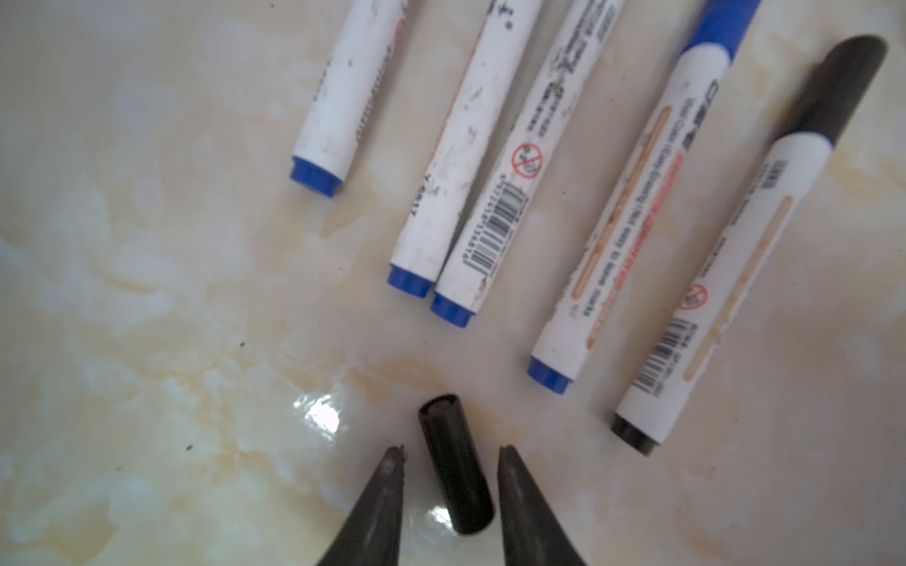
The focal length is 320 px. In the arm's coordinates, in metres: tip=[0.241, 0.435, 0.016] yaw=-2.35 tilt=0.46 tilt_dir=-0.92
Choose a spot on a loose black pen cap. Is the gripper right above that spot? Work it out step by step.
Loose black pen cap: at (456, 470)
Going straight down, the gripper lands at: (446, 465)
Error right in the image ≈ 0.002 m
Error up in the image ≈ 0.001 m
Image right, in the arm's axes = (cos(yaw), sin(yaw)) = (cos(-2.35), sin(-2.35)) = (-0.703, -0.711)
Image up, in the arm's axes = (-sin(yaw), cos(yaw)) = (0.711, -0.703)
Move = error right × image right + error up × image up = 0.002 × (-0.703, -0.711) + 0.001 × (0.711, -0.703) = (-0.001, -0.002) m
New position = tip + move = (0.241, 0.435) + (-0.001, -0.002) = (0.240, 0.433) m
Distance to move = √((-0.001)² + (-0.002)²) = 0.002 m
Lined up (within 0.02 m)? 0.002 < 0.02, so yes
